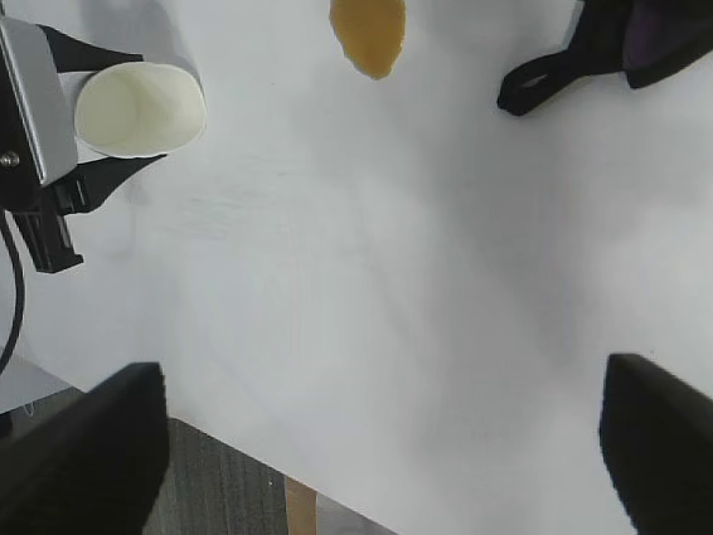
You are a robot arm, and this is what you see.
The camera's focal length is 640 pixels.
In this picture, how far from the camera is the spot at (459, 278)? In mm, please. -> approx. 321 mm
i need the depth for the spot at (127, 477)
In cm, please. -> approx. 10.6 cm
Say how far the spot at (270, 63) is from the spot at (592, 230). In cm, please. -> approx. 20.4 cm
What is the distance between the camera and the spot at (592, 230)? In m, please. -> approx. 0.274 m
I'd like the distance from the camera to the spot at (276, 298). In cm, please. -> approx. 40.4 cm
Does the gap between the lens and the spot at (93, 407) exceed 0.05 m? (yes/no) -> yes
